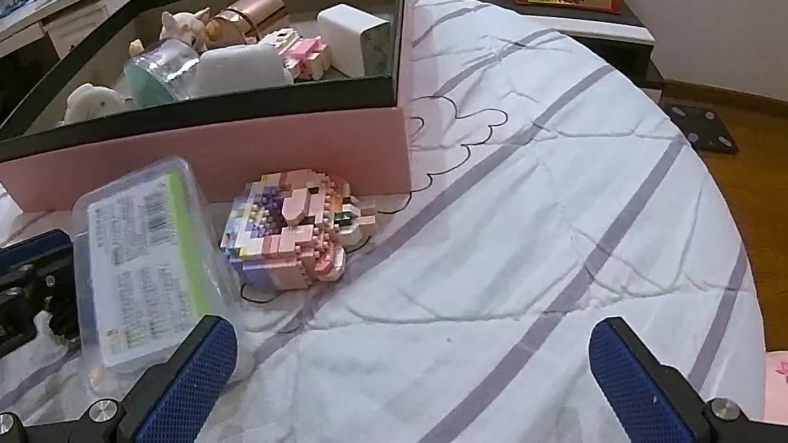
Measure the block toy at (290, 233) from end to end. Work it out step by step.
Real size ≈ 5.6 cm
Edges: (251, 285), (334, 177)
Size in the image = √((334 − 251)² + (285 − 177)²) = 136 px
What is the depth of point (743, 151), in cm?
122.8
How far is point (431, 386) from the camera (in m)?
0.130
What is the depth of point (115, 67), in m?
0.312
